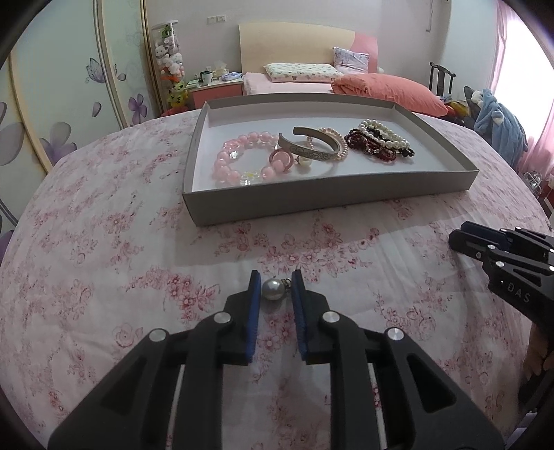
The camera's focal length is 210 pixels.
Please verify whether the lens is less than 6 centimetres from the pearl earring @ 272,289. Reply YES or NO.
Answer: NO
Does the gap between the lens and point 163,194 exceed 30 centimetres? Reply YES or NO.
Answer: NO
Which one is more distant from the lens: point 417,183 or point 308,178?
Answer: point 417,183
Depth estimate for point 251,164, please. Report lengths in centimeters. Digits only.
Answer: 20
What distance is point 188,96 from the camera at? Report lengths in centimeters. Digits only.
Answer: 155
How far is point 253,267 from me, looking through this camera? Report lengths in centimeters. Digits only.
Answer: 13
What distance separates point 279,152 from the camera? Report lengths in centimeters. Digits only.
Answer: 20
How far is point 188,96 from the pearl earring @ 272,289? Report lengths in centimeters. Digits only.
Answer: 204
